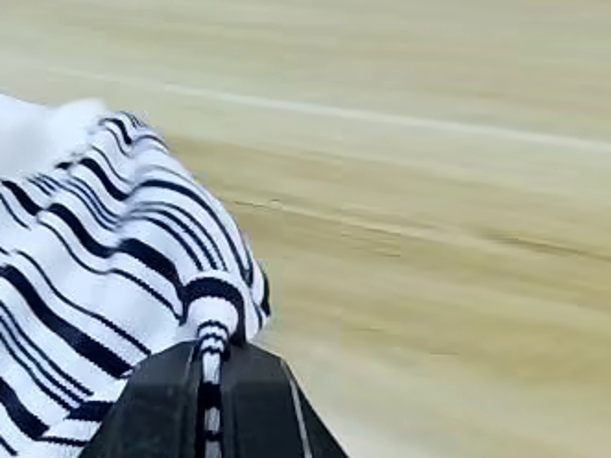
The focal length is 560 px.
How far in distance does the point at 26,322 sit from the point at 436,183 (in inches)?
4.45

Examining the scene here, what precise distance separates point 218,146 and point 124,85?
0.173 feet

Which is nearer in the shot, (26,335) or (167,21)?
(26,335)

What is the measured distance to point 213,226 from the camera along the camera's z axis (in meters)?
0.12

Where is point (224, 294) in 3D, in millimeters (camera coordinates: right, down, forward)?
(-16, 13, 107)

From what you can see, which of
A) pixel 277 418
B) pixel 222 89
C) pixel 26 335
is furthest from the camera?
pixel 222 89

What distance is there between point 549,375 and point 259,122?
11.3 cm

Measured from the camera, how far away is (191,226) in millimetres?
124

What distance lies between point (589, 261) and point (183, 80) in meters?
0.14

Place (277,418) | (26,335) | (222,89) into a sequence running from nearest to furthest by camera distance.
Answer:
(277,418) < (26,335) < (222,89)

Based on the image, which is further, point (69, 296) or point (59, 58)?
point (59, 58)

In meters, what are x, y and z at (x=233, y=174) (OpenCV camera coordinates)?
(-0.022, -0.016, 0.169)

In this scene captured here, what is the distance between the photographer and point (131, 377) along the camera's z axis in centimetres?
7.4

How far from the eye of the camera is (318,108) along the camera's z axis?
0.19m

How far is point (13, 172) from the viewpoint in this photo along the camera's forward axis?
14.1 cm

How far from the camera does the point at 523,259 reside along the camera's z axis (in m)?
0.15

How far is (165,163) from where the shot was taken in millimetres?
141

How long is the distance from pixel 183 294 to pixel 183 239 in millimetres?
15

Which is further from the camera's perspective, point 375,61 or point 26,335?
point 375,61

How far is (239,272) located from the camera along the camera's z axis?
0.12 metres

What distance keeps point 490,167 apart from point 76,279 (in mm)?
116

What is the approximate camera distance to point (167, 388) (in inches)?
2.83

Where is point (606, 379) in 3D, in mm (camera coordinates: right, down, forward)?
(61, 31, 122)
